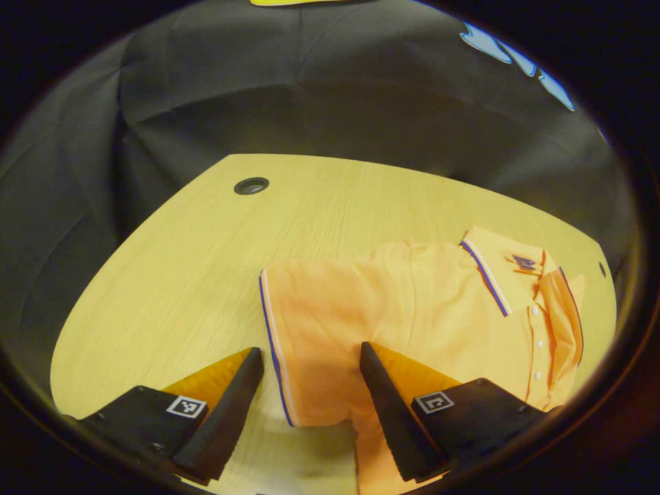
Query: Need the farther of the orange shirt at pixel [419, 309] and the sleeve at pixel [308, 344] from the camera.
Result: The orange shirt is the farther one.
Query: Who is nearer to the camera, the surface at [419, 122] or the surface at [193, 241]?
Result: The surface at [193, 241] is closest.
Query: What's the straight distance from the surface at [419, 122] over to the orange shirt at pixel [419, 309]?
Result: About 333 millimeters, straight-line.
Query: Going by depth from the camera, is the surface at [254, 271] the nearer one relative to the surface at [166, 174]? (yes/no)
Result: yes
